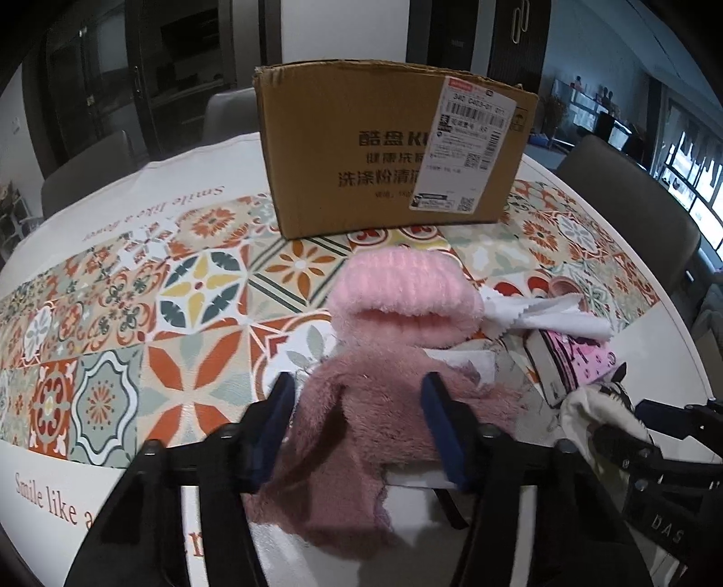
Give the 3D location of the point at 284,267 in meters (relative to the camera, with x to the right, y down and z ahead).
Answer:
(-0.059, -0.033, 0.218)

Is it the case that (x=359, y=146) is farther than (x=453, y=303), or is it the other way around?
(x=359, y=146)

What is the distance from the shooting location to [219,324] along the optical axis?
0.597ft

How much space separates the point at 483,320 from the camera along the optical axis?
169mm

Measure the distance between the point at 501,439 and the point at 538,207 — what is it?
0.371 meters

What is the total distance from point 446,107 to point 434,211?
0.102m

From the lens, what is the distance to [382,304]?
0.140 meters

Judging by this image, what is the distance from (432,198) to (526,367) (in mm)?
162

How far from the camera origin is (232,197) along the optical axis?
294 millimetres

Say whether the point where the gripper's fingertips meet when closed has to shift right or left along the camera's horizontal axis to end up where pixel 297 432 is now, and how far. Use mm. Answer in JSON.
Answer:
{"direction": "left", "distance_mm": 25}

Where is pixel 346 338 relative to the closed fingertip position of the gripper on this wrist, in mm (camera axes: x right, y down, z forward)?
(-6, -17, 28)

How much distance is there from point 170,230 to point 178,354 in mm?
175

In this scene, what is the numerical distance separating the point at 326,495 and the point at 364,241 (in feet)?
0.645

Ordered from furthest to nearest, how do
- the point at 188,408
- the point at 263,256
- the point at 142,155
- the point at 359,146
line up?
the point at 142,155
the point at 263,256
the point at 359,146
the point at 188,408

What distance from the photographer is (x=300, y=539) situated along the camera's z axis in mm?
102

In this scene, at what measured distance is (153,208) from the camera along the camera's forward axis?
11.58 inches

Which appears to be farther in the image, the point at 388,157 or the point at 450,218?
the point at 450,218

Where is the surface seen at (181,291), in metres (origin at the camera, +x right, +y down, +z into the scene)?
(-0.149, -0.014, 0.201)

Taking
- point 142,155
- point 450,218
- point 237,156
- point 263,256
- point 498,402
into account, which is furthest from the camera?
point 142,155

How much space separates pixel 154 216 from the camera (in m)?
0.279

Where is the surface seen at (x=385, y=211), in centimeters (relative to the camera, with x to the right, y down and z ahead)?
(2.4, -8.4, 23.2)

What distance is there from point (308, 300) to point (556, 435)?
0.184 meters

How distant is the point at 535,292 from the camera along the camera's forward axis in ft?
0.688

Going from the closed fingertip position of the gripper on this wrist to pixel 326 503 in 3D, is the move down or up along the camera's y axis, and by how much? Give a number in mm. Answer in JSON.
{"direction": "down", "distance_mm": 60}

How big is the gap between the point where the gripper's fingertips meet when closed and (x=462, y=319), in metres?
0.067

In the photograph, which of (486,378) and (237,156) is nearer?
(486,378)

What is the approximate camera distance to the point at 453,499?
4.30 inches
